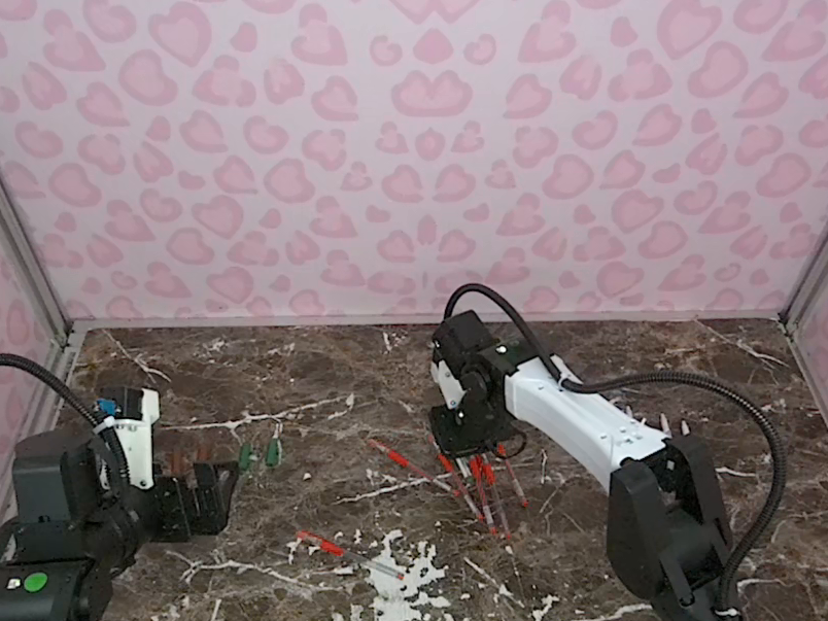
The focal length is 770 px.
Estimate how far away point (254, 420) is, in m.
1.112
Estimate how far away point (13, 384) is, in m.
1.158
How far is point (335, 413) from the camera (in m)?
1.118
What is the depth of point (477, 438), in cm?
95.2
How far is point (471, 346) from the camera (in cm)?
88.5
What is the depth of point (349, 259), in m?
1.185
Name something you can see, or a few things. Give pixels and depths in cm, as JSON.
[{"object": "red pen lying alone", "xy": [305, 535], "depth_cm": 99.0}]
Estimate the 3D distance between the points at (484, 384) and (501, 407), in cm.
3.0
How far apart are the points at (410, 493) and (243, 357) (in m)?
0.354
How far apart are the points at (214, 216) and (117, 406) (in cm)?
51.5
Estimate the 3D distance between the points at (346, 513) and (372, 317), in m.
0.348
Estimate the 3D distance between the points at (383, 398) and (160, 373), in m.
0.344
